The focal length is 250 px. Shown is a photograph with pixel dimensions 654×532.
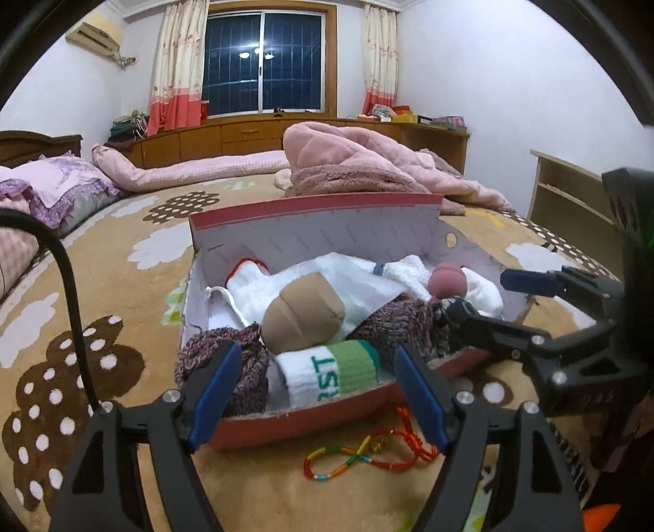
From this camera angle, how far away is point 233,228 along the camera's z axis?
0.216 meters

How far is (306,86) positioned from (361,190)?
269.7 cm

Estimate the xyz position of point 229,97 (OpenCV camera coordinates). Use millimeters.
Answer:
(-931, -1971, 2063)

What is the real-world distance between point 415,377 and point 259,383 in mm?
73

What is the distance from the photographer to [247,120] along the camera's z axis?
1839 millimetres

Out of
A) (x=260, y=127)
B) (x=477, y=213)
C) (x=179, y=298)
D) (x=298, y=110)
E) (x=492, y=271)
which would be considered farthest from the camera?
(x=298, y=110)

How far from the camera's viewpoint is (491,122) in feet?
4.020

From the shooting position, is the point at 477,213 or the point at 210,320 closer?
the point at 210,320

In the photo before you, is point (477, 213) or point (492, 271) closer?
point (492, 271)

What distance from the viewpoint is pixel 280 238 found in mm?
237

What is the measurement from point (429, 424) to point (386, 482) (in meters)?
0.075

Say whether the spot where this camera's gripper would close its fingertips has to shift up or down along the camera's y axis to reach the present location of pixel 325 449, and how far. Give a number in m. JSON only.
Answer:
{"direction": "down", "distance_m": 0.063}

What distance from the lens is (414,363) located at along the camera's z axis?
0.093 m

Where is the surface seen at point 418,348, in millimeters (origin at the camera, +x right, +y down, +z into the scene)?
(63, 42, 140)

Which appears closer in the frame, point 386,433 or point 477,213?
point 386,433

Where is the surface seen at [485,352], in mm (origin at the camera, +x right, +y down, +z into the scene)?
(127, 54, 150)

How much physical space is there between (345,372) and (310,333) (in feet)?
0.091

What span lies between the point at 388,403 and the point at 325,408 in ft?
0.151

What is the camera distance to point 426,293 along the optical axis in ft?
0.651

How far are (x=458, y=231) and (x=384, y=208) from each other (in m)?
0.095

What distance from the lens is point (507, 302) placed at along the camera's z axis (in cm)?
19.4

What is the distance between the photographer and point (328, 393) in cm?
11.5

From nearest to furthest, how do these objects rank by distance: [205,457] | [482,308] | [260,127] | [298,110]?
[205,457] < [482,308] < [260,127] < [298,110]

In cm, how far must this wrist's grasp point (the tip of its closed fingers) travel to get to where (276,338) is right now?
2.2

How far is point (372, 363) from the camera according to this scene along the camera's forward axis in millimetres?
126

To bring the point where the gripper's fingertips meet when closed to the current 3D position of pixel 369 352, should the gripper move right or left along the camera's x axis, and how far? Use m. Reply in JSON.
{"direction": "right", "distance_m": 0.030}

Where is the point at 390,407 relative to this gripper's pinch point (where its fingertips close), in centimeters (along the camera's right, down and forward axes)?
(4.8, 4.6, 0.9)
